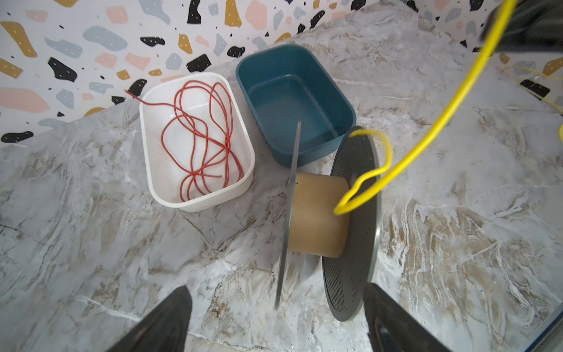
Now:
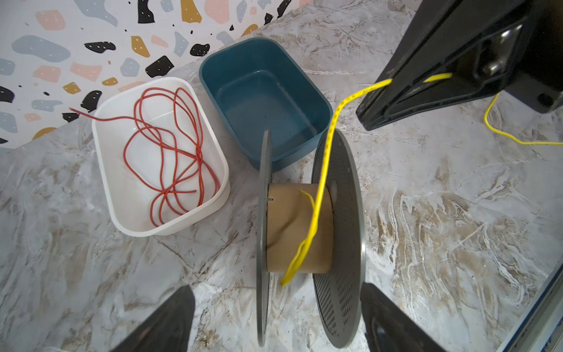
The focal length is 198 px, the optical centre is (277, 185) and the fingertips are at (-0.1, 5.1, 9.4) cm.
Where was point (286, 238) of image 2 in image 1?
[308, 219]
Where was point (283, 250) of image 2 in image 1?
[305, 230]
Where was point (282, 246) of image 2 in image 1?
[304, 226]
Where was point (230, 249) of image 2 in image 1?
[247, 232]
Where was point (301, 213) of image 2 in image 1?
[323, 199]
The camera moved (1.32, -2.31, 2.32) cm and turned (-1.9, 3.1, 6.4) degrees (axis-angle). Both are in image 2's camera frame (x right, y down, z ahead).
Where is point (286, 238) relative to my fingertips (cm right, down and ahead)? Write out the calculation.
Match in image 1: (308, 219)
Lens distortion: small
Without the rotation = (308, 219) rotated by (1.9, -3.1, -6.4) degrees = (300, 209)
Parallax in y = 209 - 238 = -29 px
Pixels from centre = 209 - 185 = 24 px
Depth = (focal length × move down - pixels from centre × move ahead) / parallax = (198 × (-2.31) - 24 × 2.32) / (-29) = (-457.38 - 55.68) / (-29) = -513.06 / (-29) = 17.7 cm
Right of the camera ≈ 0.8 cm
Down from the camera ≈ 4.5 cm
From the fingertips = (right, down, depth) - fingertips = (0.8, 4.5, 17.7) - (-0.1, 5.1, 9.4) = (0.9, -0.6, 8.3) cm
If I closed now, would that point be between the fingertips? no
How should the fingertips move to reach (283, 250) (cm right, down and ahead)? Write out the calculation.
Match in image 1: (305, 230)
Lens distortion: small
Without the rotation = (305, 230) rotated by (1.9, -3.1, -6.4) degrees = (298, 220)
Parallax in y = 220 - 250 = -30 px
Pixels from centre = 220 - 185 = 35 px
Depth = (focal length × move down - pixels from centre × move ahead) / parallax = (198 × (-2.31) - 35 × 2.32) / (-30) = (-457.38 - 81.2) / (-30) = -538.58 / (-30) = 18.0 cm
Right of the camera ≈ 0.6 cm
Down from the camera ≈ 5.5 cm
From the fingertips = (right, down, depth) - fingertips = (0.6, 5.5, 18.0) - (-0.1, 5.1, 9.4) = (0.7, 0.4, 8.6) cm
If I closed now, would that point be between the fingertips? no
